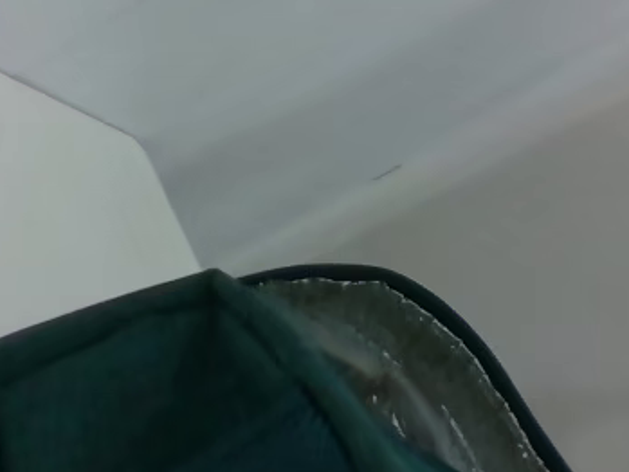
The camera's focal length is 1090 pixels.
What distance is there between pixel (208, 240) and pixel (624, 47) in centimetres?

51 cm

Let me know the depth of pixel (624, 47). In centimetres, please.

127 cm

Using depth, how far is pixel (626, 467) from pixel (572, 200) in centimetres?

38 cm

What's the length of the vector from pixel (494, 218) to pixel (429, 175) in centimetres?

19 cm

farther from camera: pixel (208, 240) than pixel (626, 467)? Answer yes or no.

no

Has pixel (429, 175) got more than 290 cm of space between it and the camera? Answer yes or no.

no

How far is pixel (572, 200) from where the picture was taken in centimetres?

159 cm

